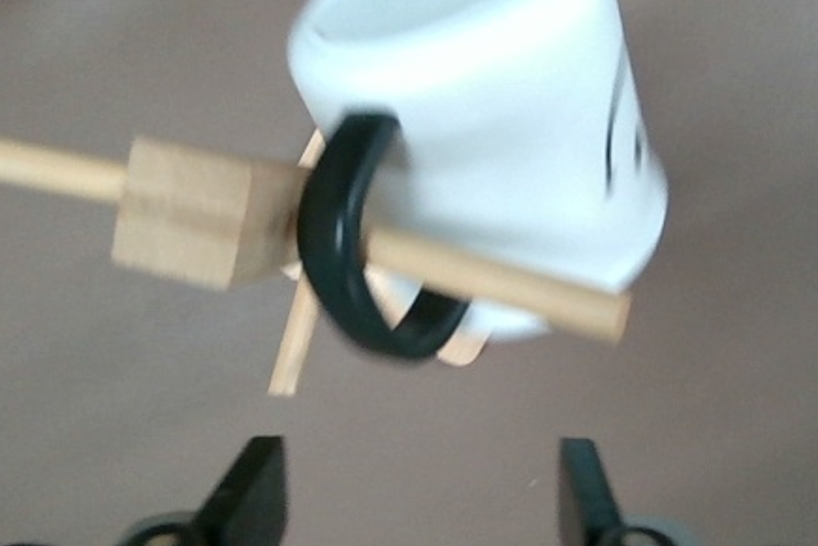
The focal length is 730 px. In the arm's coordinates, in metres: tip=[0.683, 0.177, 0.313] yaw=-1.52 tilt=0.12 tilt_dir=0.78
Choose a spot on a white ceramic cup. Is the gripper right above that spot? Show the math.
White ceramic cup: pixel (474, 29)
Spot straight below the gripper: (491, 317)
Gap right in the picture ~ 0.014 m (as if seen from straight overhead; perspective puts the point's pixel left of the landing spot)
Gap up in the picture ~ 0.103 m
Picture right, in the arm's axes = (cos(yaw), sin(yaw)) = (cos(-1.52), sin(-1.52)) = (0.051, -0.999)
Picture up, in the arm's axes = (-sin(yaw), cos(yaw)) = (0.999, 0.051)
Move = gap right * picture right + gap up * picture up = 0.014 * (0.051, -0.999) + 0.103 * (0.999, 0.051) = (0.104, -0.009) m
Goal = tip + move = (0.683, 0.177) + (0.104, -0.009) = (0.787, 0.168) m
Distance to move = sqrt(0.104**2 + (-0.009)**2) = 0.104 m
Lined up (within 0.02 m)? 0.104 >= 0.02, so no
